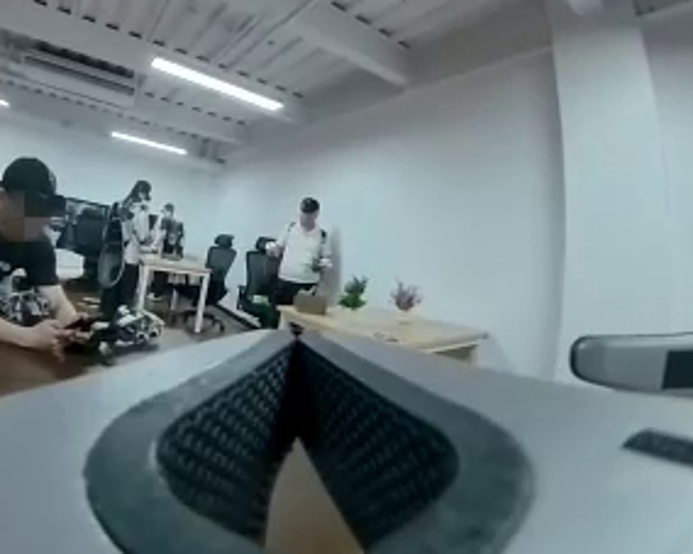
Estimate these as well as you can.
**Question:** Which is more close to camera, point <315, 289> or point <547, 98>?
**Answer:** Point <547, 98>.

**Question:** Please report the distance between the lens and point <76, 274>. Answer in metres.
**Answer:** 2.1 m.

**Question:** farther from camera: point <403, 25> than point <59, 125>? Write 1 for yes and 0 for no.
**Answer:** 0

